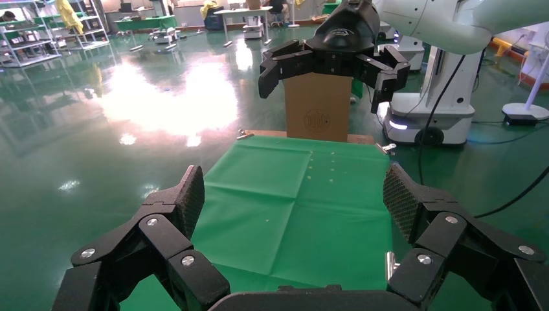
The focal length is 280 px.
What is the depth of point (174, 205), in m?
0.12
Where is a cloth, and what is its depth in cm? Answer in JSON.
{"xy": [71, 21], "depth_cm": 484.3}
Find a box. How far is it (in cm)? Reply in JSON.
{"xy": [317, 94], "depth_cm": 154.0}
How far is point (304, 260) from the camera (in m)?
0.64
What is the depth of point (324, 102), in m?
1.56
